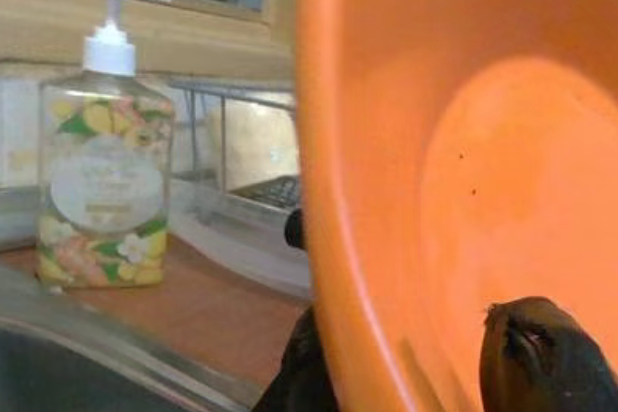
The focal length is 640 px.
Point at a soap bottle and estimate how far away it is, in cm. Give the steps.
Pixel: (104, 169)
Endpoints: (102, 285), (108, 14)
Apparent size = √((108 - 102)² + (285 - 14)²) = 271 px
True size ≈ 16.2 cm
Depth = focal length × true size / apparent size = 640 × 16.2 / 271 = 38.3 cm
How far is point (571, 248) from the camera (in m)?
0.132
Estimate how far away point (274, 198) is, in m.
0.537
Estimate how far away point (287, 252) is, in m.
0.460
